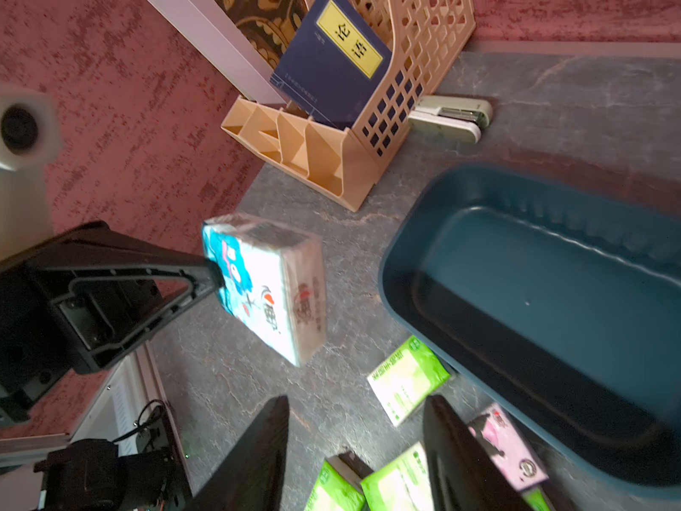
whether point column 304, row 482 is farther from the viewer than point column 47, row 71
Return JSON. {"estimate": false}
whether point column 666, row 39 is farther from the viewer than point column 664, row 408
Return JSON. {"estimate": true}
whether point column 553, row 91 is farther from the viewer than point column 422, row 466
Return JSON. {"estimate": true}
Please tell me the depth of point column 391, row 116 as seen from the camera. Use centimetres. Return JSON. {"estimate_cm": 38.3}
